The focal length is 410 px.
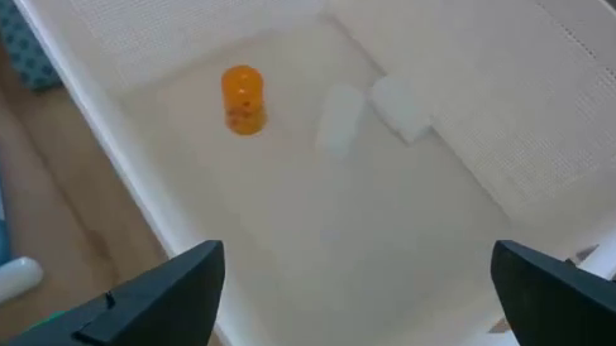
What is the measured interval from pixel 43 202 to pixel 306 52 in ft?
0.999

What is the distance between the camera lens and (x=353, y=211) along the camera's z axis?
39.6cm

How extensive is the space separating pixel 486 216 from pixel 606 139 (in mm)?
139

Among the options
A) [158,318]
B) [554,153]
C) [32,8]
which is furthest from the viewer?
[554,153]

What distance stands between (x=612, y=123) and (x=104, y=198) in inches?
17.20

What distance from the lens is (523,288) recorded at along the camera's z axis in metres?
0.090

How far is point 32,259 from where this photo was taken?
1.238 feet

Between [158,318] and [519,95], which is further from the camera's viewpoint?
[519,95]

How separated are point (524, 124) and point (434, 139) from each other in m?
0.104

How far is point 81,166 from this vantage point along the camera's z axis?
41.9cm

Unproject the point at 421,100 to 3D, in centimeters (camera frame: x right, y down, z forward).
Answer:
(11.9, -7.5, 42.7)

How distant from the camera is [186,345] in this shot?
0.082m

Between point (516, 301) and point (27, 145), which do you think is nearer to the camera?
point (516, 301)

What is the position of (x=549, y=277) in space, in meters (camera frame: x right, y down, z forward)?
(0.051, 0.022, 0.082)

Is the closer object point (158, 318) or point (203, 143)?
point (158, 318)

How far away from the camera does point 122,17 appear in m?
0.351

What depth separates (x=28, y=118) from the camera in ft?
1.418

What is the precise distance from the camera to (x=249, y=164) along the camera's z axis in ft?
1.341

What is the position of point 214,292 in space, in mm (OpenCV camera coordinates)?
(-22, 28, 97)

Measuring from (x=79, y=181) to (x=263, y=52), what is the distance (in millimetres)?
230

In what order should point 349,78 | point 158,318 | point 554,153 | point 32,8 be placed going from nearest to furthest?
point 158,318
point 32,8
point 554,153
point 349,78

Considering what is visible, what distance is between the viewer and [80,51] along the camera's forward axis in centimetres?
33.9

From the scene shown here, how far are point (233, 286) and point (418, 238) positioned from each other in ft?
0.584
